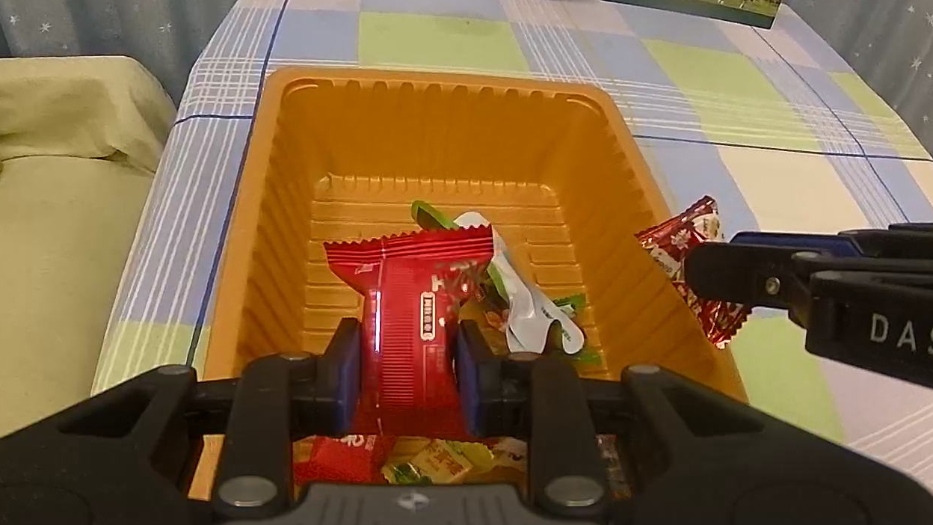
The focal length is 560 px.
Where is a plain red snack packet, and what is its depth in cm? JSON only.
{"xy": [407, 306], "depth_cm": 14.7}
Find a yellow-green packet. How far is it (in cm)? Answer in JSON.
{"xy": [437, 464], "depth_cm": 21.7}
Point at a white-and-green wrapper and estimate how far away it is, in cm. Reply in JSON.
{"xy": [528, 314], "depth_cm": 25.4}
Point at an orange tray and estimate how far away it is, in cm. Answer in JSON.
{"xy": [584, 141], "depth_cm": 34.0}
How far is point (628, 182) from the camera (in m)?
0.291
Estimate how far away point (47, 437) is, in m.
0.062
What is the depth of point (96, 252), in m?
0.696
